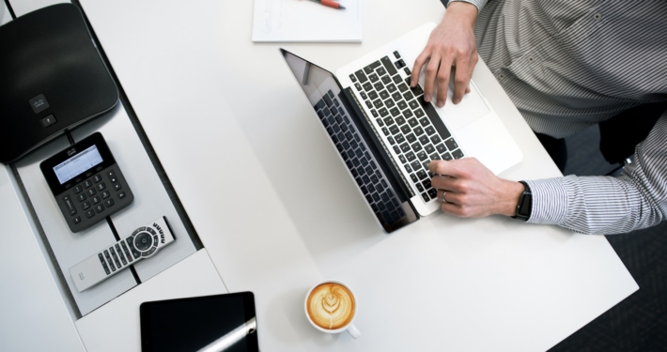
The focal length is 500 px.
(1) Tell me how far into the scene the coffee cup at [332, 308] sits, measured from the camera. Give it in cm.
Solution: 81.4 cm.
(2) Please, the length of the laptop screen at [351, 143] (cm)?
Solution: 35.2 cm.
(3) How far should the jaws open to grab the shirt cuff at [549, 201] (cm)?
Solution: 7.6 cm.
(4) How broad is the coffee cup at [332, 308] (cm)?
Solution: 8.4 cm.
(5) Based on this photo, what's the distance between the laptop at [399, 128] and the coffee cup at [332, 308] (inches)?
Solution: 12.9 in.
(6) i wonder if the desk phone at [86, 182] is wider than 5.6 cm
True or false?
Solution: True.
